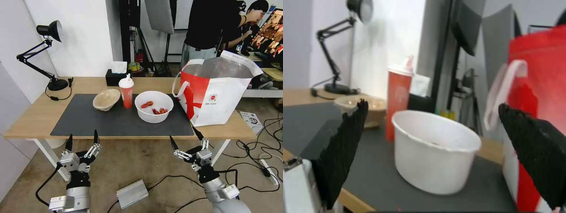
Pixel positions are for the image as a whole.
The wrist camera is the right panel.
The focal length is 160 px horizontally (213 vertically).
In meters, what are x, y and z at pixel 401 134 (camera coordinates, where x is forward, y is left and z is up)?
(0.339, 0.050, -0.044)

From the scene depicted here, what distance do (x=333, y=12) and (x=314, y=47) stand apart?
11.22 inches

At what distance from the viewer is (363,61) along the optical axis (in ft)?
3.645

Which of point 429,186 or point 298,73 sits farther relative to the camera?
point 298,73

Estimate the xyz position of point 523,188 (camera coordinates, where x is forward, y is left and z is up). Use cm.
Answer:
(29.2, -18.1, -11.3)

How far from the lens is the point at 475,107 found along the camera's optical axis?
2.656 m

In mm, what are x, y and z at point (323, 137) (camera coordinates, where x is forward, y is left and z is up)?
(80, 52, -12)

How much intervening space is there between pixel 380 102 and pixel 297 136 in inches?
11.64

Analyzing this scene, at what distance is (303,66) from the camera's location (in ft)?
3.993

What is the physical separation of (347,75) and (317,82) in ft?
1.061

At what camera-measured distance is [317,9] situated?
1.200 meters

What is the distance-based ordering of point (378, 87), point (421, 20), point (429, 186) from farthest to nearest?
point (378, 87) → point (421, 20) → point (429, 186)

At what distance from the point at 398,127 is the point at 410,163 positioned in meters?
0.064

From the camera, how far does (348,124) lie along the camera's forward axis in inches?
3.70

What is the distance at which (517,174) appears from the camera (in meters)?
0.312

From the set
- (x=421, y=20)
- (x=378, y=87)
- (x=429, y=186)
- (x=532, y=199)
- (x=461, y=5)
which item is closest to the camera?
(x=532, y=199)

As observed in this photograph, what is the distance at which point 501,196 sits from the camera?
0.383 metres

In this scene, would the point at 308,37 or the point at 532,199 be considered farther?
the point at 308,37

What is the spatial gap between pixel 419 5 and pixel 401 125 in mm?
676

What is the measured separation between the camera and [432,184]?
32.9 cm

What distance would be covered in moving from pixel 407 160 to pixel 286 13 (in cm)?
129.5

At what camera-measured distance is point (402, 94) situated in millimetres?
500

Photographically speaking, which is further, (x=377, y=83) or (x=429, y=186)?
(x=377, y=83)
